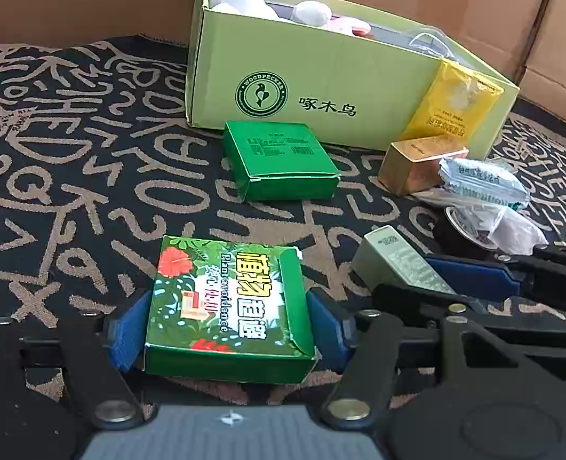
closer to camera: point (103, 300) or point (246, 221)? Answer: point (103, 300)
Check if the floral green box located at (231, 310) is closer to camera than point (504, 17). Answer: yep
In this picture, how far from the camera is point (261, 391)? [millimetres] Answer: 148
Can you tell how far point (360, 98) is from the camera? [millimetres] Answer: 277
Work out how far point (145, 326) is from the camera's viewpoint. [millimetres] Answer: 126
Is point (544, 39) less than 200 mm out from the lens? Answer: nope
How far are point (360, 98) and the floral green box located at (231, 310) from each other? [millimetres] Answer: 201
